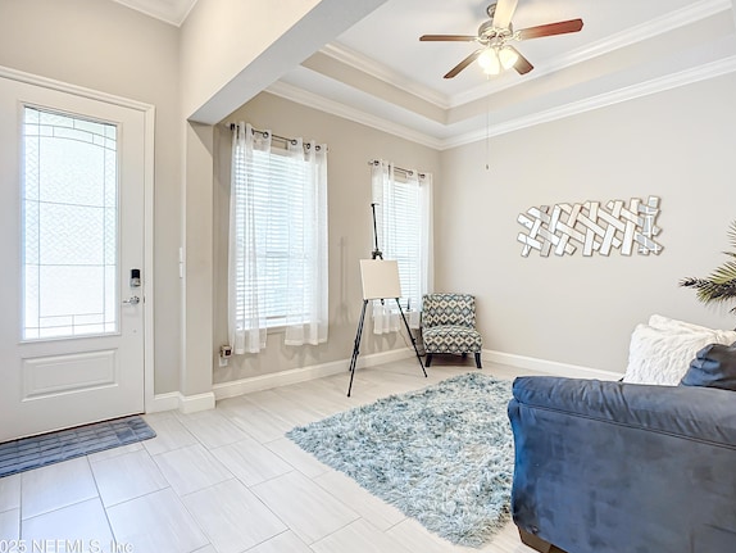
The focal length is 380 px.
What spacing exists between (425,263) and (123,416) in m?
3.75

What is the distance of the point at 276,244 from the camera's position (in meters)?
3.91

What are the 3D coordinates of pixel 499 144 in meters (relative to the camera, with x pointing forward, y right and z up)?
(4.82, 1.73, 1.73)

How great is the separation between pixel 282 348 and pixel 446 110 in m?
3.59

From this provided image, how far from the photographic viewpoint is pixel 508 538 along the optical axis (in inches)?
69.4

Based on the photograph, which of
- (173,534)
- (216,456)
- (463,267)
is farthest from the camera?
(463,267)

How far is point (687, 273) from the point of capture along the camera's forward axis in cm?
343

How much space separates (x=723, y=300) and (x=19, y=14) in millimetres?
5952

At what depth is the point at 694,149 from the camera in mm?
3375

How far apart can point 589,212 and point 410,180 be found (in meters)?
2.24

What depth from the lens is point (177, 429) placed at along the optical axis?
300 centimetres

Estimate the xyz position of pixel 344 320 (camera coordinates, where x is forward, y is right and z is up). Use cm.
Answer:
(451, -27, -51)

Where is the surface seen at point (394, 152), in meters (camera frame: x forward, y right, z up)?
(4.97, 0.36, 1.66)

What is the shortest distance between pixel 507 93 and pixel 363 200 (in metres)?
2.06

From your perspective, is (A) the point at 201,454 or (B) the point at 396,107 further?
(B) the point at 396,107

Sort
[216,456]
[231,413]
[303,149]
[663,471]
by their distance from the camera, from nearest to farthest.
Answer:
1. [663,471]
2. [216,456]
3. [231,413]
4. [303,149]

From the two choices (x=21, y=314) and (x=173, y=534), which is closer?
(x=173, y=534)

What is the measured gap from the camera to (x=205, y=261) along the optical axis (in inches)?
132

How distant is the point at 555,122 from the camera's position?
4281 mm

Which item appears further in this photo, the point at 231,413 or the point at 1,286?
the point at 231,413

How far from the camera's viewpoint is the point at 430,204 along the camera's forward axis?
5341mm

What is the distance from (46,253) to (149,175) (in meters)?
0.92

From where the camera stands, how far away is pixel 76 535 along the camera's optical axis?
6.08 feet
